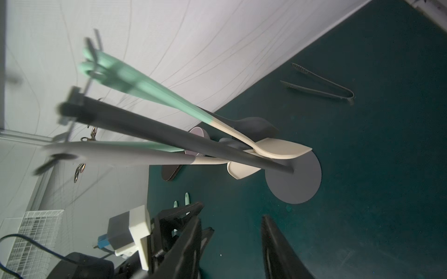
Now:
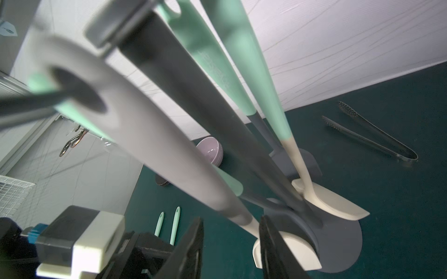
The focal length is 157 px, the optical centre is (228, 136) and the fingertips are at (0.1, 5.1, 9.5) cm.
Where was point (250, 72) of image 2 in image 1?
[161, 99]
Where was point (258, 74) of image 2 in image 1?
[166, 97]
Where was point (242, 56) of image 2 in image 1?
[150, 93]
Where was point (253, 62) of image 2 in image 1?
[159, 95]
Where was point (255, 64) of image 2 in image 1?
[161, 95]
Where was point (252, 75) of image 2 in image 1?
[163, 99]
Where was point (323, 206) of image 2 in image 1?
[269, 156]
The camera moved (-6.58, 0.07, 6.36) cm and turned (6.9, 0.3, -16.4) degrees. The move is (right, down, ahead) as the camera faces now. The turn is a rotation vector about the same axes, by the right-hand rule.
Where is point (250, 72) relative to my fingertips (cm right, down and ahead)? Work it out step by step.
In image 1: (161, 99)
Lens distortion: small
Without the rotation = (161, 99) rotated by (-6.9, -0.3, 16.4) degrees = (172, 101)
Disparity in x = 172 − 250 = -78 px
Pixels from centre = 172 − 228 = -56 px
Depth = (focal length × move right − pixels from centre × move ahead) / disparity = (157 × (-6.58) − (-56) × 6.36) / (-78) = (-1033.06 − (-356.16)) / (-78) = -676.9 / (-78) = 8.7 cm
Right of the camera ≈ 1.2 cm
Down from the camera ≈ -3.3 cm
Offset = (right, down, depth) − fingertips = (1.2, -3.3, 8.7) − (0.1, 5.1, 9.5) = (1.1, -8.4, -0.8) cm
Would closing now pinch that exact spot? no
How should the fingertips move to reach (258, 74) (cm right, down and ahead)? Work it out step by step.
In image 1: (166, 97)
Lens distortion: small
Without the rotation = (166, 97) rotated by (-6.9, -0.3, 16.4) degrees = (177, 101)
Disparity in x = 177 − 258 = -81 px
Pixels from centre = 177 − 228 = -51 px
Depth = (focal length × move right − pixels from centre × move ahead) / disparity = (157 × (-6.58) − (-51) × 6.36) / (-81) = (-1033.06 − (-324.36)) / (-81) = -708.7 / (-81) = 8.7 cm
Right of the camera ≈ 1.7 cm
Down from the camera ≈ -3.2 cm
Offset = (right, down, depth) − fingertips = (1.7, -3.2, 8.7) − (0.1, 5.1, 9.5) = (1.6, -8.3, -0.8) cm
Would closing now pinch that exact spot? no
